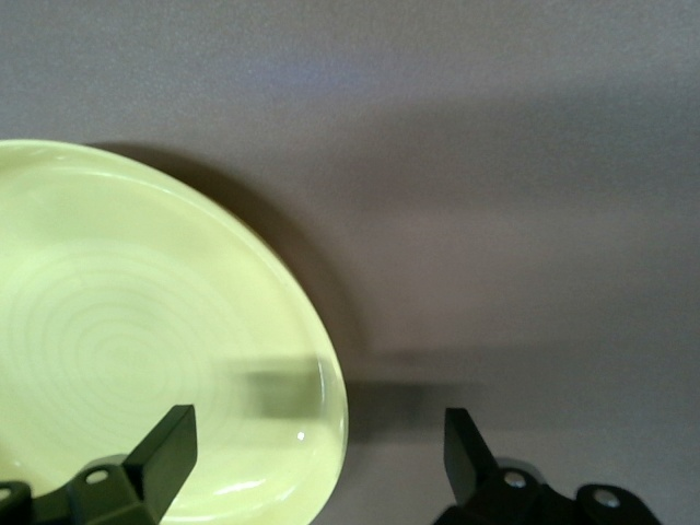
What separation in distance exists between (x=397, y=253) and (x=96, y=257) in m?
0.11

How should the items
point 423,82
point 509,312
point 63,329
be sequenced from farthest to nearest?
1. point 63,329
2. point 509,312
3. point 423,82

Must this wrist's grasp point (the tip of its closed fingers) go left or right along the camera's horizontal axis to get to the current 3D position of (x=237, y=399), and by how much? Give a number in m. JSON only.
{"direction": "left", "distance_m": 0.035}

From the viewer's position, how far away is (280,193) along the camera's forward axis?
140 millimetres

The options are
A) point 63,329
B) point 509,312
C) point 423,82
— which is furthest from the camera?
point 63,329

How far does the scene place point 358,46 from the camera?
0.12 m

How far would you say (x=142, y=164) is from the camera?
0.13 metres

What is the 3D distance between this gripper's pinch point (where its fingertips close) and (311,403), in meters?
0.008

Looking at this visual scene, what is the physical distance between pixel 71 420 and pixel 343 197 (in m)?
0.16

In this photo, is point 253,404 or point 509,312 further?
point 253,404

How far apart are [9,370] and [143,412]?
2.33 inches

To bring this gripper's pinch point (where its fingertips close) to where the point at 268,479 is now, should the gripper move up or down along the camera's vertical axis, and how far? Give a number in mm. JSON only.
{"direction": "down", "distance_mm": 32}

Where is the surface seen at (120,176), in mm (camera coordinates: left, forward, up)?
(77, 140, 29)

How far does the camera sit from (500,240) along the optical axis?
0.14 m

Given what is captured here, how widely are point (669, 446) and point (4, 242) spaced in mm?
258

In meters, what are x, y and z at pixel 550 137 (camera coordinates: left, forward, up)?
(-0.059, 0.125, 0.038)

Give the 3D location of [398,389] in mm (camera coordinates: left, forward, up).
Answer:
(-17, 161, -48)

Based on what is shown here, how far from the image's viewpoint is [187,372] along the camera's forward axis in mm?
167

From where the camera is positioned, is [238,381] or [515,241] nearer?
[515,241]

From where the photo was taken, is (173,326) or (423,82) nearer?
(423,82)

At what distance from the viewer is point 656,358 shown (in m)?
0.14

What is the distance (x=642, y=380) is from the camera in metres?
0.15

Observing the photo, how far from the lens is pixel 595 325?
0.471 ft

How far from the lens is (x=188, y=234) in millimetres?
146

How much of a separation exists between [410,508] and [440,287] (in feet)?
0.34

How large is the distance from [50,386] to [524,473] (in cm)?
18.5

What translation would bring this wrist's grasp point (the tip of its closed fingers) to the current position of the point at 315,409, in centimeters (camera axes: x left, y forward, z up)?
(0.4, 0.1, 0.3)
